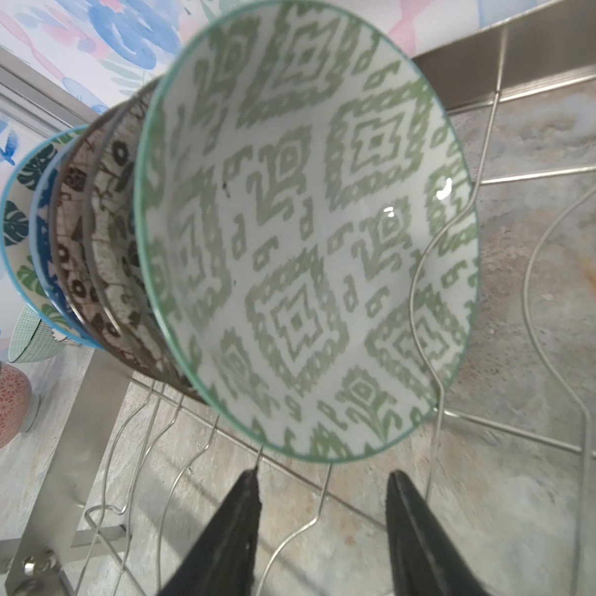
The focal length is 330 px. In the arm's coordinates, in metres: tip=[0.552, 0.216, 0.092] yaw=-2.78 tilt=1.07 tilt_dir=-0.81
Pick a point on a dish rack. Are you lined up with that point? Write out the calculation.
Dish rack: pixel (545, 485)
Going straight down, the gripper lands at: (318, 488)
Gap right in the image ≈ 0.051 m
Gap up in the image ≈ 0.000 m
Image right, in the arm's axes = (cos(yaw), sin(yaw)) = (cos(-2.78), sin(-2.78)) = (-0.935, -0.354)
Image up, in the arm's axes = (-sin(yaw), cos(yaw)) = (0.354, -0.935)
Move = gap right * image right + gap up * image up = 0.051 * (-0.935, -0.354) + 0.000 * (0.354, -0.935) = (-0.048, -0.018) m
New position = tip + move = (0.552, 0.216) + (-0.048, -0.018) = (0.504, 0.198) m
Length of the move = sqrt((-0.048)^2 + (-0.018)^2) = 0.051 m
Lined up (within 0.02 m)? 0.051 >= 0.02, so no
